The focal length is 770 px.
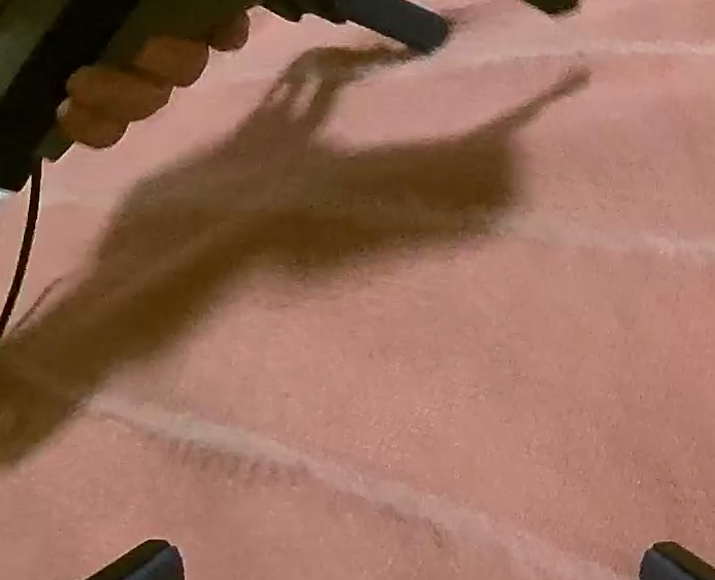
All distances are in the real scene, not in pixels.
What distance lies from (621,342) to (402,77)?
0.16 m

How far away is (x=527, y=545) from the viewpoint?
148 mm

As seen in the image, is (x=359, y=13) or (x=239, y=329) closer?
(x=239, y=329)

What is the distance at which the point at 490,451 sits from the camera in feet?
0.55

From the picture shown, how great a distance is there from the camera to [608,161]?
8.34 inches

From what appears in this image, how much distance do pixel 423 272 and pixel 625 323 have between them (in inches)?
2.45

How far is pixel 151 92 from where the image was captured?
25.0 centimetres

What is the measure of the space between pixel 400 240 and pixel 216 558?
106mm

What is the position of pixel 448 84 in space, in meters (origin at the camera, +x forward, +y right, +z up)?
(0.276, 0.032, 0.077)

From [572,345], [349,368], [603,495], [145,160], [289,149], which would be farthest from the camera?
[145,160]

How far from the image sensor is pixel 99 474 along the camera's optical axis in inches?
8.82

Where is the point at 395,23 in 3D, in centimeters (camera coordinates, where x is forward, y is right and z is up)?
(29.9, 1.4, 10.9)

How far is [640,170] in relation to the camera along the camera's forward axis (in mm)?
204

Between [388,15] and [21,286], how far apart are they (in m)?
0.20

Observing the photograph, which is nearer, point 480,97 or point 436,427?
point 436,427

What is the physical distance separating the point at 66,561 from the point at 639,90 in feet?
0.75

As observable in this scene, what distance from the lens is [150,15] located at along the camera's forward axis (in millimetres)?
237

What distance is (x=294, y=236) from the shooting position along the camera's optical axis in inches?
10.02

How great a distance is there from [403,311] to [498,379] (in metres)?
0.04

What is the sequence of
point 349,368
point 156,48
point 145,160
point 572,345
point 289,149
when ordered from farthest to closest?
1. point 145,160
2. point 289,149
3. point 156,48
4. point 349,368
5. point 572,345

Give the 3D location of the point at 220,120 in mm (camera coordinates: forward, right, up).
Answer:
(344, -63, 79)

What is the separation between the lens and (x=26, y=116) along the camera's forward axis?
23.3cm
